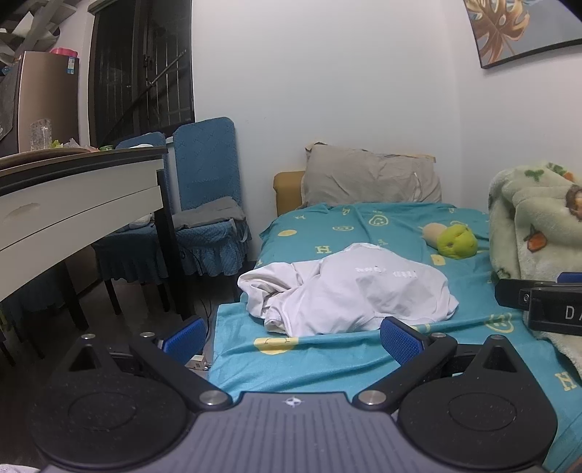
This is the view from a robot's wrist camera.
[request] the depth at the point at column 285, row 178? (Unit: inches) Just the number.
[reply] 53.3
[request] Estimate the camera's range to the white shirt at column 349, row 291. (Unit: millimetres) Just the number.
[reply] 429
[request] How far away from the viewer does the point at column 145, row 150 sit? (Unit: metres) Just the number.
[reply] 0.646
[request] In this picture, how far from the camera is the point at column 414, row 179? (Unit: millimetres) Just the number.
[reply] 1173
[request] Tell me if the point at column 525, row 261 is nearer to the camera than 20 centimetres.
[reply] nope
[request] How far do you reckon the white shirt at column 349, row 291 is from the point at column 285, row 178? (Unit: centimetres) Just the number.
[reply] 103.7
